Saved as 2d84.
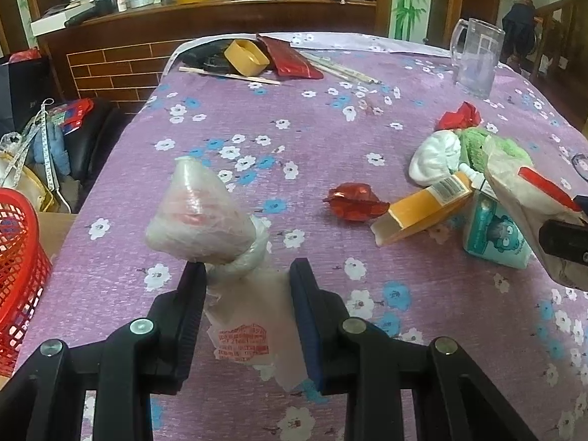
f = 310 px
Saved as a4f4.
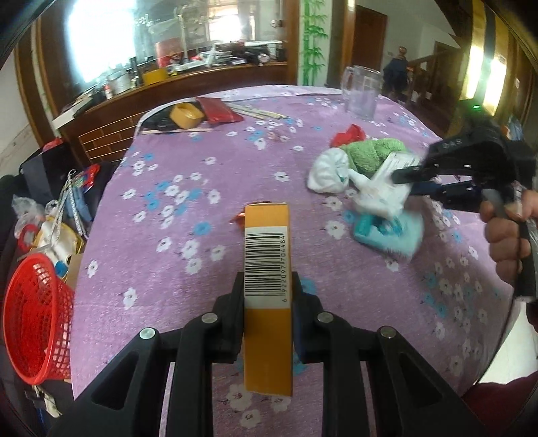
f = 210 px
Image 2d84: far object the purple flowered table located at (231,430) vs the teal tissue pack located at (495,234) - the teal tissue pack
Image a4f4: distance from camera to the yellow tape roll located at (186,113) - 39.1 cm
